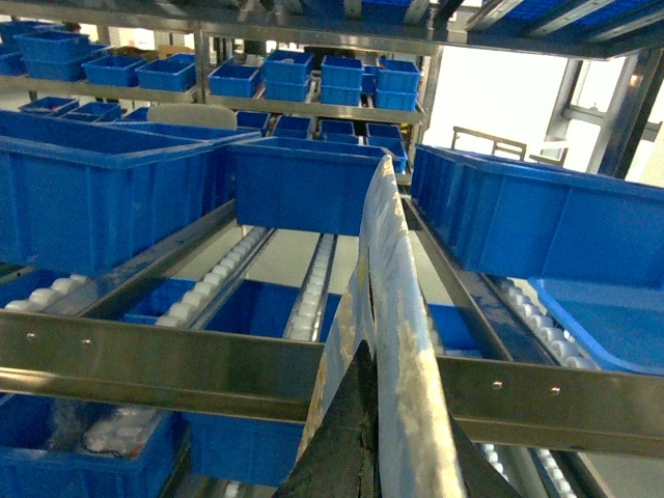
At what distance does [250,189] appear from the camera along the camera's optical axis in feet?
2.691

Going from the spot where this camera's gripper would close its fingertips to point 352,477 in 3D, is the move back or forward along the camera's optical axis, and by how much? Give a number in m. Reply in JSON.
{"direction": "back", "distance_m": 0.040}

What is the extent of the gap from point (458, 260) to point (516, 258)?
0.099m

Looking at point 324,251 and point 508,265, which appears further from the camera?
point 324,251

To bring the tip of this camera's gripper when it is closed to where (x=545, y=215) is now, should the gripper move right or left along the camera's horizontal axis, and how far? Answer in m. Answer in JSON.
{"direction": "right", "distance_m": 0.279}

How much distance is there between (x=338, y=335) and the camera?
14.7 cm

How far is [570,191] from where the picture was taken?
576 mm

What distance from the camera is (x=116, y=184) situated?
1.661 ft

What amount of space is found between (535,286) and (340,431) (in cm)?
61.2

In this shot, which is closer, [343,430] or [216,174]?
[343,430]

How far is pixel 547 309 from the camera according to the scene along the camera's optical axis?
1.907ft

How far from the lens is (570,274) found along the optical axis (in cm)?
63.3

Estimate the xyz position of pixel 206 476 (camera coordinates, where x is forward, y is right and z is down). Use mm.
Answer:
(874, -286, 464)

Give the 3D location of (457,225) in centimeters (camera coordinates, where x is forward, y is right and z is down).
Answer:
(72.2, 20.0, -5.6)

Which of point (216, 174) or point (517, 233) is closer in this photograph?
point (517, 233)

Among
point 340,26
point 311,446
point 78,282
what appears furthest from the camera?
point 340,26

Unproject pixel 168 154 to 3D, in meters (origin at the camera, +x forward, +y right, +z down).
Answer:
(0.602, -0.252, -0.151)

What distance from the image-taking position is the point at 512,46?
107.5 centimetres

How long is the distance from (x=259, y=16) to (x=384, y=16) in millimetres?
305

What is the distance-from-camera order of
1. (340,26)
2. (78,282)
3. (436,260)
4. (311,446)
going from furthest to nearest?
(340,26) > (436,260) > (78,282) > (311,446)

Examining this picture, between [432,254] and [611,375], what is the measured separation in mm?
427

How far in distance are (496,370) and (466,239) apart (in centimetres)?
28.1

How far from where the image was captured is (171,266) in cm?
62.4

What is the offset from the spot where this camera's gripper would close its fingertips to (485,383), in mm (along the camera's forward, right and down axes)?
(309, 132, 101)

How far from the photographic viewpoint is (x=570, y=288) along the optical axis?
62.3cm

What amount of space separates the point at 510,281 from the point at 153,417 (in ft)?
2.873

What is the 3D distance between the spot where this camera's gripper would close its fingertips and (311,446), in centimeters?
3.9
